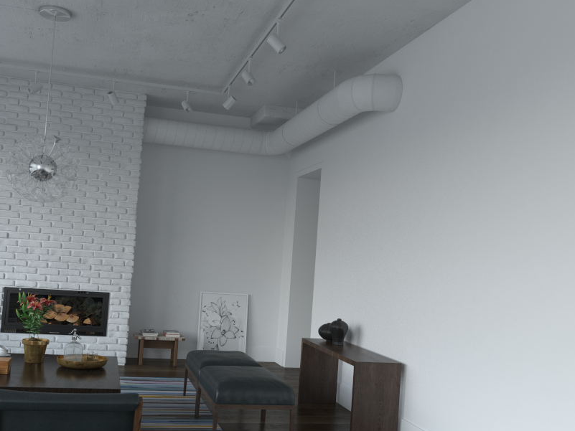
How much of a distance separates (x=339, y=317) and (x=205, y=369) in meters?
1.81

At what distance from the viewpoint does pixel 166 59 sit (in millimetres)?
6218

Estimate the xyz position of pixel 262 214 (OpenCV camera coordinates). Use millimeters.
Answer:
(-337, -18, 8493)

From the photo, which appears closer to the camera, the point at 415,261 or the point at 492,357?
the point at 492,357

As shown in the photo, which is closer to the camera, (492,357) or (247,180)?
(492,357)

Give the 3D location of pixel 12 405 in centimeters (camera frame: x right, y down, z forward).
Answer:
(-116, 80, 261)

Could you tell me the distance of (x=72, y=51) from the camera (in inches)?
241

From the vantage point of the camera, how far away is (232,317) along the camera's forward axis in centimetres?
825

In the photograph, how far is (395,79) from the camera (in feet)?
17.9

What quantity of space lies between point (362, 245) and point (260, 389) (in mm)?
1986

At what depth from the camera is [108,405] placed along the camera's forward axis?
271 centimetres

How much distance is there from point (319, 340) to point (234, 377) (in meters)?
1.55

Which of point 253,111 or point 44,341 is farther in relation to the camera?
point 253,111

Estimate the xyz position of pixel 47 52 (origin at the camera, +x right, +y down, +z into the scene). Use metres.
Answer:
(-2.35, -1.60, 6.20)

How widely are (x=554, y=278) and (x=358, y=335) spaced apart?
8.73 feet

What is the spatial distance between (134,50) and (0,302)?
3.24m

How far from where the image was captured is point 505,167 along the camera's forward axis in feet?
12.9

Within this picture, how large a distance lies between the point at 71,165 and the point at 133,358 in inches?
144

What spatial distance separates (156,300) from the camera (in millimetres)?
8036

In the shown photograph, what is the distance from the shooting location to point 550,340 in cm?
342

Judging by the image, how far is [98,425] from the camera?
2781 millimetres

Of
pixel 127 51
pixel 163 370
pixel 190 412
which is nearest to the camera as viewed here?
pixel 190 412

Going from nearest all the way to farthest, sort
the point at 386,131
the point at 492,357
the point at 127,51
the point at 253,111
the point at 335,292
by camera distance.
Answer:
the point at 492,357 → the point at 386,131 → the point at 127,51 → the point at 335,292 → the point at 253,111
